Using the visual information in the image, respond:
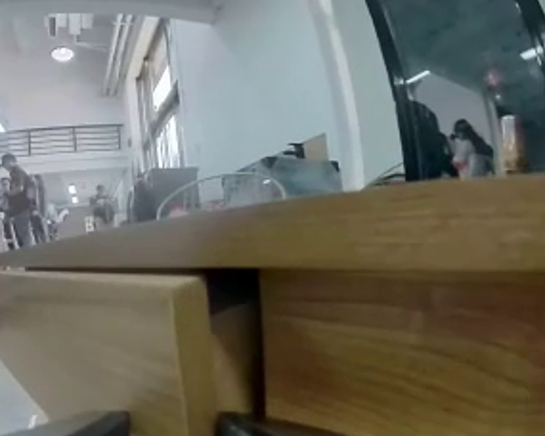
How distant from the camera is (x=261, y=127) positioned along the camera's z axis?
8.058ft

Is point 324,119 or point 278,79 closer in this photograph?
point 324,119

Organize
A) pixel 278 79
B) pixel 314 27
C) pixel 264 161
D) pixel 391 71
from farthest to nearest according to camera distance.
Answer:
1. pixel 278 79
2. pixel 314 27
3. pixel 264 161
4. pixel 391 71

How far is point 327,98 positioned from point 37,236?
3.904 metres

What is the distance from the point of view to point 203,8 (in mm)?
2690

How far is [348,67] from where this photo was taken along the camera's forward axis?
1.944m

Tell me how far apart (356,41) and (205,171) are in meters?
2.132

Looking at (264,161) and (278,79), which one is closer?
(264,161)

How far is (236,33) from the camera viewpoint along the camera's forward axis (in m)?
2.607

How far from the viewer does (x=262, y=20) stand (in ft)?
7.483

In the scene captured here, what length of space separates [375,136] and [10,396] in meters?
2.198

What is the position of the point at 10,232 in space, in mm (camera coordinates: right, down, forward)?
(-3420, 61, 2793)

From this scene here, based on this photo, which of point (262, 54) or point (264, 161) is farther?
point (262, 54)

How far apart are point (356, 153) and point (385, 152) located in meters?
0.190

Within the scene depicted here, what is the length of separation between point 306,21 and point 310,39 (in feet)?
0.450

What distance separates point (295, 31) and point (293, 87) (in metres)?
0.409

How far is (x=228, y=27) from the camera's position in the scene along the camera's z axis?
269.2 centimetres

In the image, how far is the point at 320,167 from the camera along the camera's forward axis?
170.1 cm

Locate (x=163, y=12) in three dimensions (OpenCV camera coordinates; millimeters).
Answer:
(-916, -2099, 2508)

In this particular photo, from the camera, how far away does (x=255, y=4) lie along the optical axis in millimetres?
2318

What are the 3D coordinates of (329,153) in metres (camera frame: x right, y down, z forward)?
(0.363, -0.398, 1.892)

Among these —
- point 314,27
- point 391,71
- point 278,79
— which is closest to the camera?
point 391,71

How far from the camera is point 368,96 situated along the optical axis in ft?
6.066
